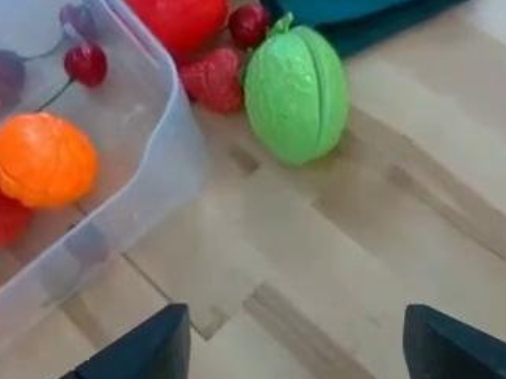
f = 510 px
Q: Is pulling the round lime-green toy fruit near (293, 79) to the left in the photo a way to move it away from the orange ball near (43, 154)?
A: No
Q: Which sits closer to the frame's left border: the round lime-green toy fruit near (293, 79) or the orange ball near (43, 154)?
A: The orange ball
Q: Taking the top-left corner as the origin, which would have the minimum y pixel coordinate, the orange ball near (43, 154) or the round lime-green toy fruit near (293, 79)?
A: The round lime-green toy fruit
